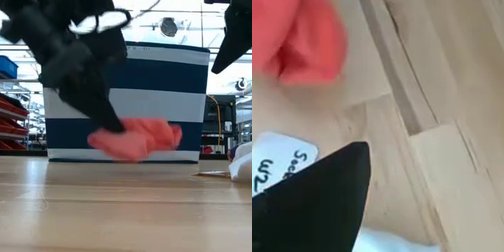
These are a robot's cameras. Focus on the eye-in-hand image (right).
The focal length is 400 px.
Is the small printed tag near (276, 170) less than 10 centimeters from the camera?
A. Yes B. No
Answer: B. No
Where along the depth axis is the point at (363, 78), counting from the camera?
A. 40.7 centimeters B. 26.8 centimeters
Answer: B. 26.8 centimeters
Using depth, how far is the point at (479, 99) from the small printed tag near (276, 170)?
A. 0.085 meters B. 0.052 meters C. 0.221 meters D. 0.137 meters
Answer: D. 0.137 meters
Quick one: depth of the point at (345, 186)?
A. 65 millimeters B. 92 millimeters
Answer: B. 92 millimeters
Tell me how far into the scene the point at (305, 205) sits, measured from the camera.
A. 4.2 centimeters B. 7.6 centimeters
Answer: B. 7.6 centimeters
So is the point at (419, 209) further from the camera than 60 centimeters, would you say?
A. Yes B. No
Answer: B. No
